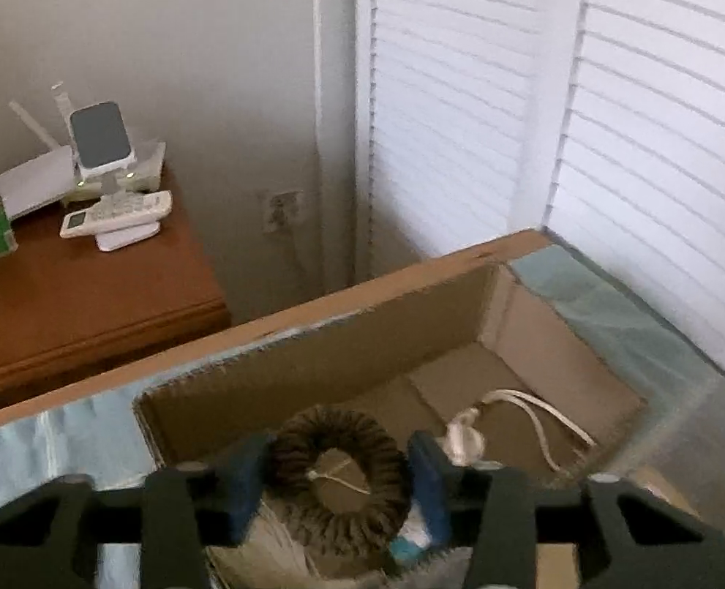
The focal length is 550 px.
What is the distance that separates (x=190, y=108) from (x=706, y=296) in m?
0.74

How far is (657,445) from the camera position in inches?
11.95

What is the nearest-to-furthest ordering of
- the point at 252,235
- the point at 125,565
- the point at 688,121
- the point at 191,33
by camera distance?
the point at 125,565
the point at 688,121
the point at 191,33
the point at 252,235

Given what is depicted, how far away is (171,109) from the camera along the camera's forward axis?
0.77 meters

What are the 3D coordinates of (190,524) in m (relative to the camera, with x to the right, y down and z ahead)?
(-0.027, 0.036, 0.077)

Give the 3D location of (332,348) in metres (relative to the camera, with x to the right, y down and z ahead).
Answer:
(-0.016, 0.029, 0.297)

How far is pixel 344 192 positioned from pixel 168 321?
0.57 meters

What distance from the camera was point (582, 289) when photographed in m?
0.43

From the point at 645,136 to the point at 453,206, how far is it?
0.36 metres

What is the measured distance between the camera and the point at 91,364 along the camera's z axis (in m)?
0.46

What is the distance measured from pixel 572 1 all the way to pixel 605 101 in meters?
0.09

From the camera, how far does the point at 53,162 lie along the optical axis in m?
0.64

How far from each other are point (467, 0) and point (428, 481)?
1.966 feet

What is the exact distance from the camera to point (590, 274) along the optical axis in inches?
17.53

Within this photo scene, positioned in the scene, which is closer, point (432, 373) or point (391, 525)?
point (391, 525)

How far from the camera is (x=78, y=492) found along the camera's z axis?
8.2 cm

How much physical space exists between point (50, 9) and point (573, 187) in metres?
0.70

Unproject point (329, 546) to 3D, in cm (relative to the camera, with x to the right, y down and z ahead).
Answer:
(-0.8, 6.4, 12.9)

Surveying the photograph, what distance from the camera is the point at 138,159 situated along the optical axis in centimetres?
68.4

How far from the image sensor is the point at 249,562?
23.6 centimetres

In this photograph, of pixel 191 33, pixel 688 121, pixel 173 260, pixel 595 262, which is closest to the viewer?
pixel 688 121

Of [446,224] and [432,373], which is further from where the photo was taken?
[446,224]

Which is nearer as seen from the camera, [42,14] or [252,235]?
[42,14]
